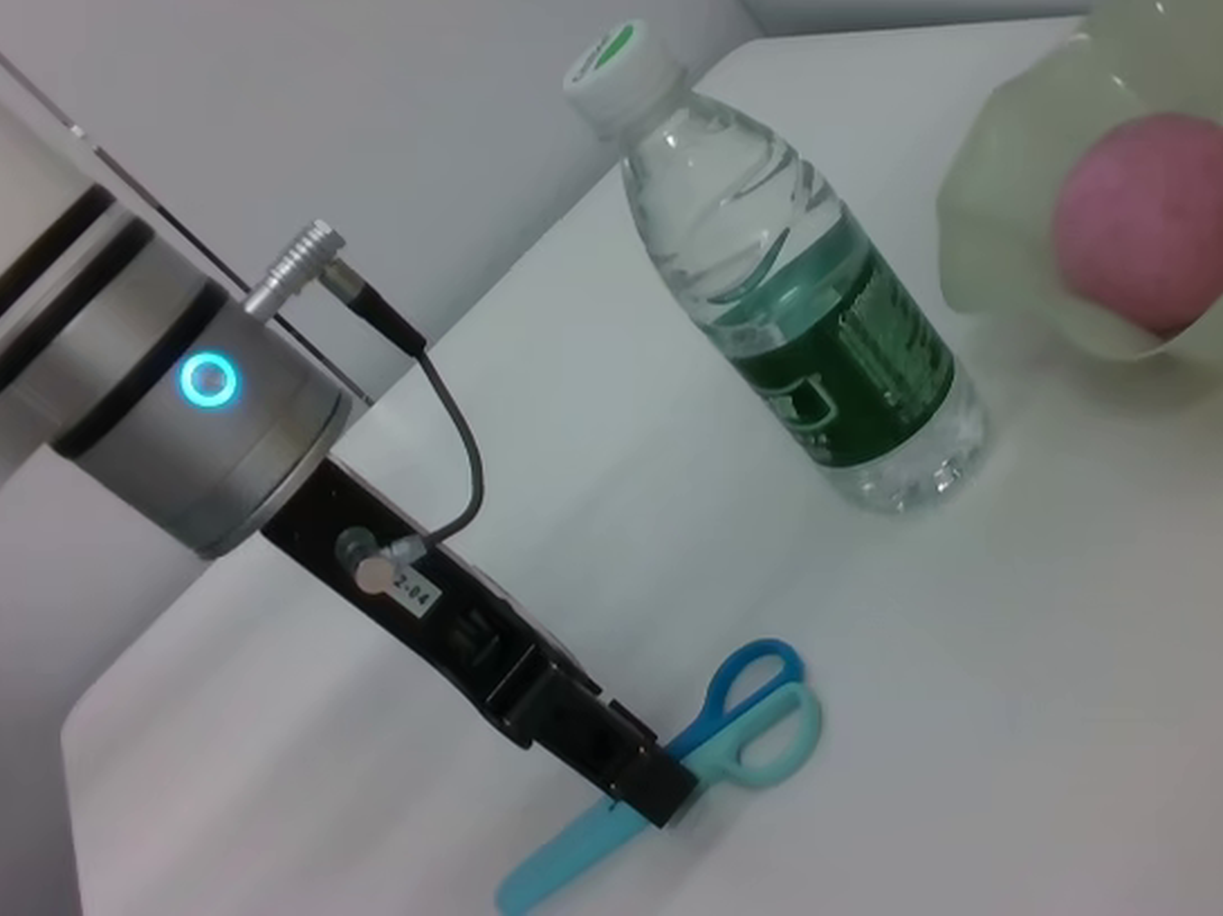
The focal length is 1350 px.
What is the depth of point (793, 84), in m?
0.79
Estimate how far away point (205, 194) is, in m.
0.80
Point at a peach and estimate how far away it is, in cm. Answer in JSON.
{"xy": [1159, 221], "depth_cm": 39.8}
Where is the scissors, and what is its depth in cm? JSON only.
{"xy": [750, 717], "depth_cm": 41.7}
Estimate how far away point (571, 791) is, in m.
0.46
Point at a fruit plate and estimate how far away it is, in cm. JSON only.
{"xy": [1008, 176], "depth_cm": 47.6}
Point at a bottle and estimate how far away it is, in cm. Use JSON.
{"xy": [817, 335], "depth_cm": 40.7}
